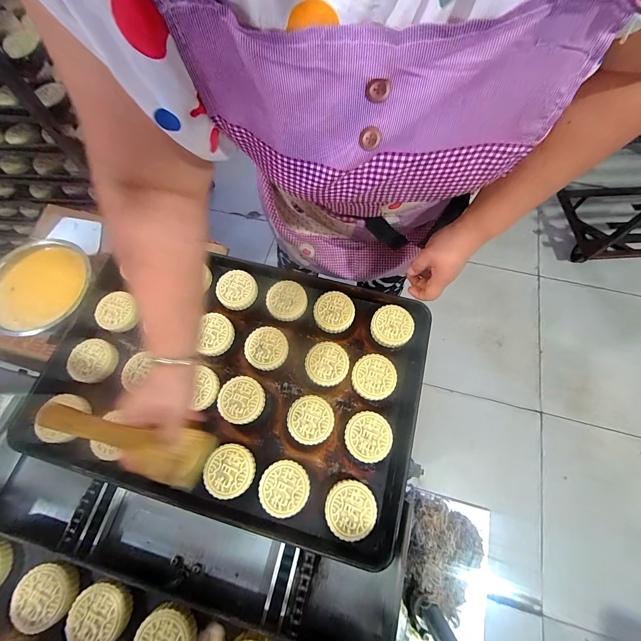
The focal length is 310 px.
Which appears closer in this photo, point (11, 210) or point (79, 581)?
point (79, 581)

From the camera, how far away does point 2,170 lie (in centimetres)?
92.0

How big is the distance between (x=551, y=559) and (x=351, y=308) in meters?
1.138

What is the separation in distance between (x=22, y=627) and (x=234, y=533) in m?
0.268

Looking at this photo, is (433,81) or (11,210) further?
(11,210)

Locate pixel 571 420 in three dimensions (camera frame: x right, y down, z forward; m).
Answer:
(0.917, 0.366, 1.130)

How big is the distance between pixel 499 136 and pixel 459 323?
3.834 ft

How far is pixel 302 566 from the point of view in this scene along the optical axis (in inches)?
16.87

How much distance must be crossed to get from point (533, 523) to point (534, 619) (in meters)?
0.251

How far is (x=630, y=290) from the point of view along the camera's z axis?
1.333 metres

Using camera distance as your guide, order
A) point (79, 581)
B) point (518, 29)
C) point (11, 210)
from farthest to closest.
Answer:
point (11, 210) → point (79, 581) → point (518, 29)

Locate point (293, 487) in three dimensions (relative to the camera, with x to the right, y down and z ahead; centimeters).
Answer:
(-3.8, 23.7, 43.6)

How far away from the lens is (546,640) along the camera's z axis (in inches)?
35.47

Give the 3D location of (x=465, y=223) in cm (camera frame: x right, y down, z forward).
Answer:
(19.6, -13.1, 41.7)

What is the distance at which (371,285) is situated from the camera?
0.834 m

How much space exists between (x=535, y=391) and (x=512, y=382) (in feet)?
0.289

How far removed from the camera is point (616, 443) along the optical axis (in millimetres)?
1079

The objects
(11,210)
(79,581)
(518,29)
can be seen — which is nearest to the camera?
(518,29)

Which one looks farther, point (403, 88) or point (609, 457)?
point (609, 457)

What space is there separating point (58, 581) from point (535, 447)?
1311 mm

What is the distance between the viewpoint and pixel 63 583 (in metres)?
0.405

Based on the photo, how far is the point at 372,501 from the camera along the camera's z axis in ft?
1.408

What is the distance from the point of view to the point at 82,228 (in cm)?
81.3
